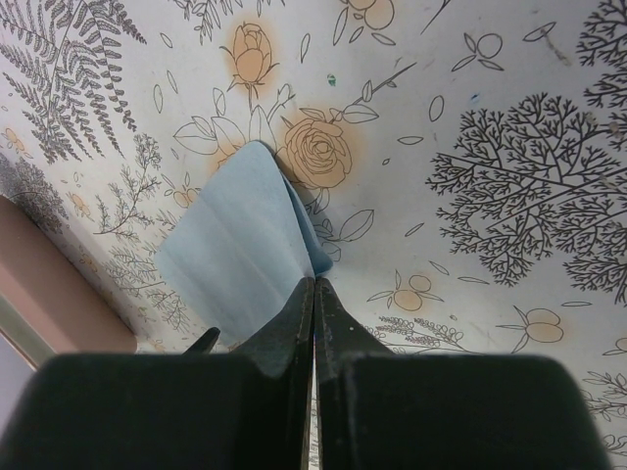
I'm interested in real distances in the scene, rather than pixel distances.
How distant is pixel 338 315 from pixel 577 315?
79 mm

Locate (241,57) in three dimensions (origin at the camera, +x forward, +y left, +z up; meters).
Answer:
(0.132, 0.026, 0.063)

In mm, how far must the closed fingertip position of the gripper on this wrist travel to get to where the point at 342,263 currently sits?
18

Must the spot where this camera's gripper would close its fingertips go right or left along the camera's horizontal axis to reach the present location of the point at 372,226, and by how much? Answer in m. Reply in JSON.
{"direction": "right", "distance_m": 0.022}

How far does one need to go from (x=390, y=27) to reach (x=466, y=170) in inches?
1.80

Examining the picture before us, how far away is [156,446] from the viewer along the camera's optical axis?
29 millimetres

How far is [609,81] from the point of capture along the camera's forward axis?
8.7 cm

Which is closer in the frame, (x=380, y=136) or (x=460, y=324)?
(x=380, y=136)

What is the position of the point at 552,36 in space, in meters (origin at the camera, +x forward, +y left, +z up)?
(0.088, -0.054, 0.047)

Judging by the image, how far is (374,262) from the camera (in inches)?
5.93

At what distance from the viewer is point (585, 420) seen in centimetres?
2.9

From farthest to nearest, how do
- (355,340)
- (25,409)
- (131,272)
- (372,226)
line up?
(131,272) > (372,226) > (355,340) > (25,409)

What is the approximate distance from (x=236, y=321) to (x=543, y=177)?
17.8 cm

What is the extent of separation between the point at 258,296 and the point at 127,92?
0.374ft

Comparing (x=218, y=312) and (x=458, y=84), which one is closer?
(x=458, y=84)

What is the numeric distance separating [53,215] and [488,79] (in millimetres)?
301

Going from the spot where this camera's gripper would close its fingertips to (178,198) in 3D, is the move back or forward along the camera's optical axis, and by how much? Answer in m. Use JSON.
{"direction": "forward", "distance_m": 0.043}

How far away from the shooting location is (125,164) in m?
0.20

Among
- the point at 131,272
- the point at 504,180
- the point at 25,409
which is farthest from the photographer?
the point at 131,272

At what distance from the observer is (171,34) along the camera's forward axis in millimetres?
141

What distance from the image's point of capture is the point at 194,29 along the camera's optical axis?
0.14m

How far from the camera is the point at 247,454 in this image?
0.04m

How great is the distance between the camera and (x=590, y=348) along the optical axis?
12.4 cm

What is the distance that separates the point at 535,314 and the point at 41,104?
260mm

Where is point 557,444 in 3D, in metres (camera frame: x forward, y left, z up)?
(0.028, -0.018, -0.015)

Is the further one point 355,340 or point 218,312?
point 218,312

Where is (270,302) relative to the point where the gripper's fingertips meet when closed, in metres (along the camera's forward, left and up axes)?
(0.050, 0.022, -0.013)
